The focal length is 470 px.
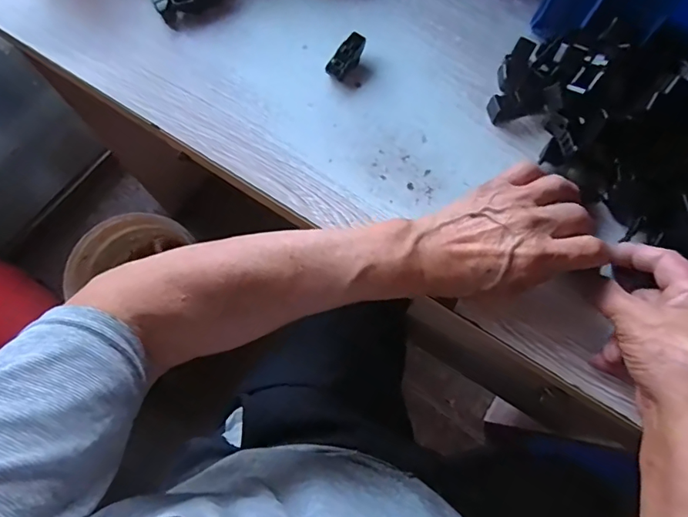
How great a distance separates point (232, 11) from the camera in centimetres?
45.4

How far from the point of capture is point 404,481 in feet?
1.303

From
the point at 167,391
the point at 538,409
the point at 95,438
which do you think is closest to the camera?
the point at 95,438

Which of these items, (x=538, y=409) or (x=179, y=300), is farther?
(x=538, y=409)

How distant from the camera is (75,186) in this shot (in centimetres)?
114.0

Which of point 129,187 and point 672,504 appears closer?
point 672,504

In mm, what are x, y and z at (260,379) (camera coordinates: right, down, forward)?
(-99, 143, 557)

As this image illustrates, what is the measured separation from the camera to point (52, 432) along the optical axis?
0.775 ft

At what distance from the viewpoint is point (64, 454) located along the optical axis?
235 millimetres

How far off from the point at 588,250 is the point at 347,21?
309 mm

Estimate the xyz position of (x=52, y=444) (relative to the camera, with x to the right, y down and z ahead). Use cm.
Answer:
(-14.5, 9.3, 23.3)

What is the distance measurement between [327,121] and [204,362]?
16.58 inches

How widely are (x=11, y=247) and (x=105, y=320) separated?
3.176 ft

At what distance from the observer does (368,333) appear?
57.2 centimetres

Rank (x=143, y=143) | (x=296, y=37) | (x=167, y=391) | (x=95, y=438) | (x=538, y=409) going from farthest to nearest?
1. (x=143, y=143)
2. (x=538, y=409)
3. (x=167, y=391)
4. (x=296, y=37)
5. (x=95, y=438)

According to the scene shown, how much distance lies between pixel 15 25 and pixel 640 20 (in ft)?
1.911

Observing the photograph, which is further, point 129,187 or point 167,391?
point 129,187

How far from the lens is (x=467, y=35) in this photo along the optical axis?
45.7cm

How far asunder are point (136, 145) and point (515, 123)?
103.0 centimetres

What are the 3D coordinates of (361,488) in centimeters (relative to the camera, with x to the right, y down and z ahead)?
(1.4, 17.9, 36.6)

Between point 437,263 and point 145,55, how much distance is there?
35.2 centimetres

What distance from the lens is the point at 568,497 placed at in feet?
2.469

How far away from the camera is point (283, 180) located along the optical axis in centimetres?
41.1
